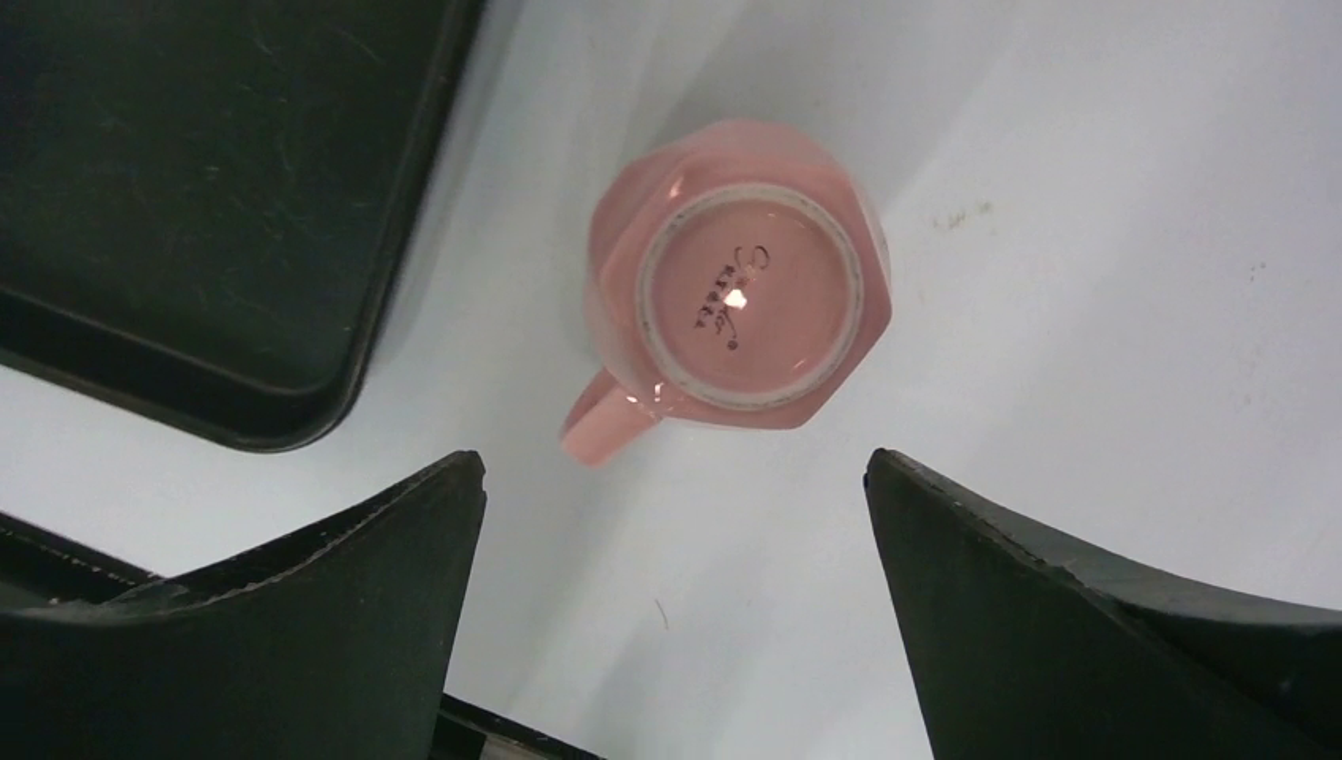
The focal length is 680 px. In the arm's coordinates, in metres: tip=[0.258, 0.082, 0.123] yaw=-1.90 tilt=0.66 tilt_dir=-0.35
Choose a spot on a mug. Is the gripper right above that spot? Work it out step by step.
Mug: at (738, 257)
Where the gripper would land: (672, 364)
Offset right in the picture ≈ 0.013 m
Offset up in the picture ≈ 0.043 m
Picture right, in the arm's axes = (cos(yaw), sin(yaw)) = (cos(-1.90), sin(-1.90)) = (-0.323, -0.946)
Picture up, in the arm's axes = (-sin(yaw), cos(yaw)) = (0.946, -0.323)
Move = offset right × picture right + offset up × picture up = 0.013 × (-0.323, -0.946) + 0.043 × (0.946, -0.323) = (0.036, -0.026) m
Target = tip + move = (0.258, 0.082) + (0.036, -0.026) = (0.294, 0.056) m
Length of the move = √(0.036² + (-0.026)²) = 0.044 m
Lined up (within 0.02 m)? 0.044 ≥ 0.02, so no
